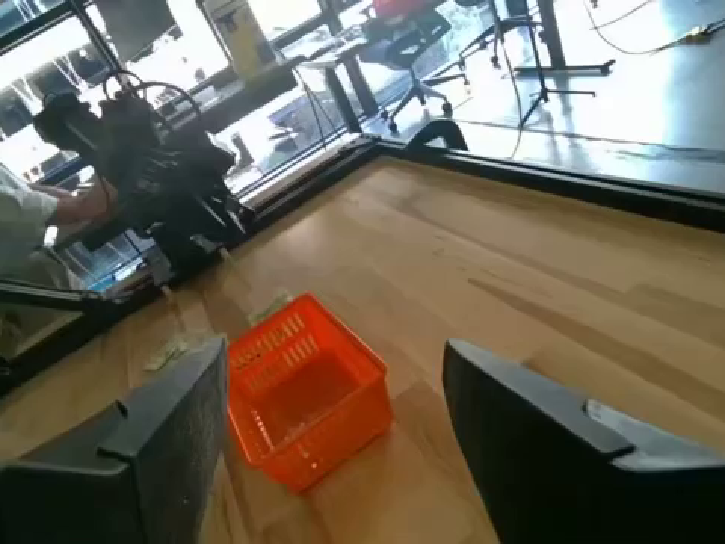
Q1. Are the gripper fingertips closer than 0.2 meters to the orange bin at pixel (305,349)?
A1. no

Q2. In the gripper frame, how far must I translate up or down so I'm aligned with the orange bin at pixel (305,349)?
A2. down: 0.174 meters

